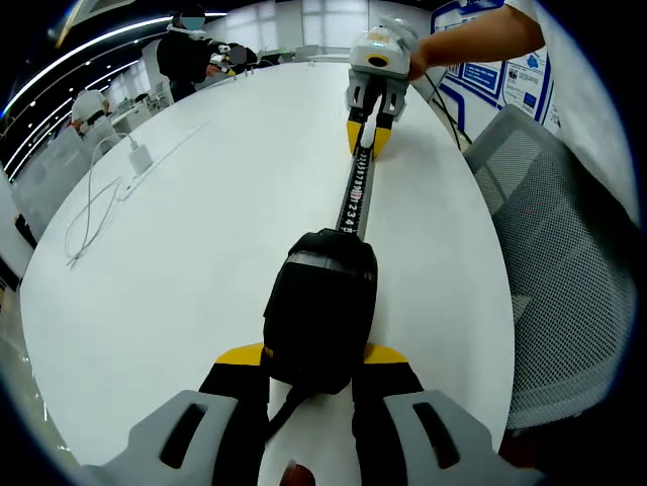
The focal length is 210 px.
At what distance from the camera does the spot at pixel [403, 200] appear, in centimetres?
22.9 cm
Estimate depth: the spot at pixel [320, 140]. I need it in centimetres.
31.7 cm
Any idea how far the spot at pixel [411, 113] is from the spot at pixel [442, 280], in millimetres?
463 mm
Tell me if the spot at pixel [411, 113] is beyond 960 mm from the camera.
nope
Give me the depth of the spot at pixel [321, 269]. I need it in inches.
3.0 in
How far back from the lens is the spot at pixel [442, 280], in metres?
0.169 m
